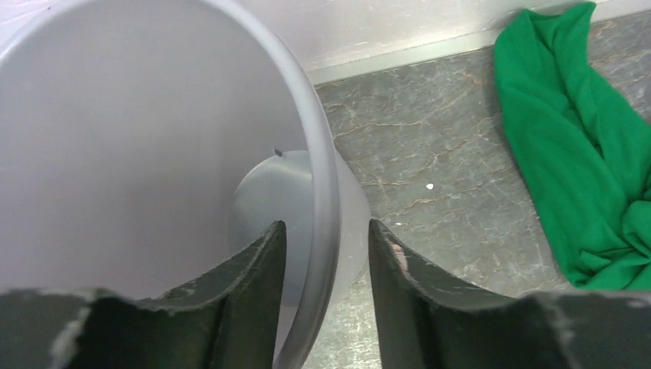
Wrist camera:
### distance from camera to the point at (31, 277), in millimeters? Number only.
194

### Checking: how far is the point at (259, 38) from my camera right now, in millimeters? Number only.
151

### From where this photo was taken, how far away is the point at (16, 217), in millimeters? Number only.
195

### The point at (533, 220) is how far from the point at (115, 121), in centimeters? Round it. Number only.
38

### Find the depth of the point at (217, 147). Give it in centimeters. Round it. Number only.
24

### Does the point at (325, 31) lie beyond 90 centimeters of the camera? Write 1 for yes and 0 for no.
0

